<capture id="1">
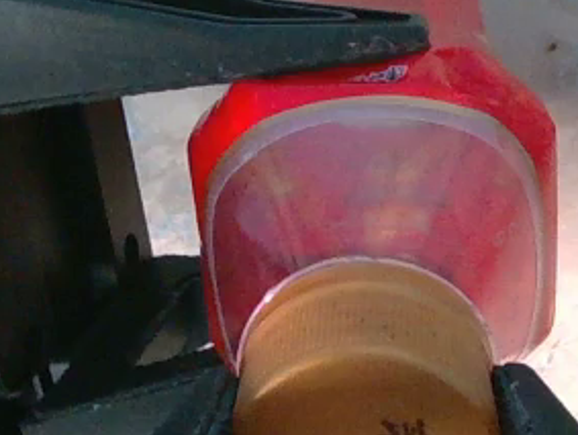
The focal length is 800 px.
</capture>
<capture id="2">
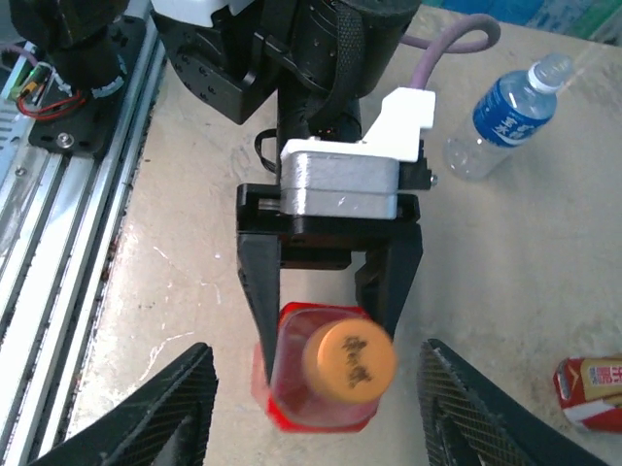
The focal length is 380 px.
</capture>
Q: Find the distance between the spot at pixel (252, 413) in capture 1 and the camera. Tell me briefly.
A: Estimated at 8.7 cm.
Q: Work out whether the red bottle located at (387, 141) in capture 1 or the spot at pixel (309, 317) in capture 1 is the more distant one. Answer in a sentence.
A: The red bottle located at (387, 141) in capture 1 is the more distant one.
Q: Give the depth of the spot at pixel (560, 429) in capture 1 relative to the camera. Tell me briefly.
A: Maybe 7.5 cm.
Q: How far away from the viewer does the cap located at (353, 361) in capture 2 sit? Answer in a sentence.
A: I'd say 13.2 cm.
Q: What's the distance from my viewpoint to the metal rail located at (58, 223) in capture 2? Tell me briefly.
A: Somewhere near 35.2 cm.
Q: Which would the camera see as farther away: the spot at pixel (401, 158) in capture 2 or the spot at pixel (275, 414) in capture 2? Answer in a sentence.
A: The spot at pixel (275, 414) in capture 2 sits farther back.
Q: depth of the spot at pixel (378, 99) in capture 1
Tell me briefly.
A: 11.8 cm from the camera.
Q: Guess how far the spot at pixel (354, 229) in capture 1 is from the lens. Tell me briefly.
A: 11.0 cm from the camera.
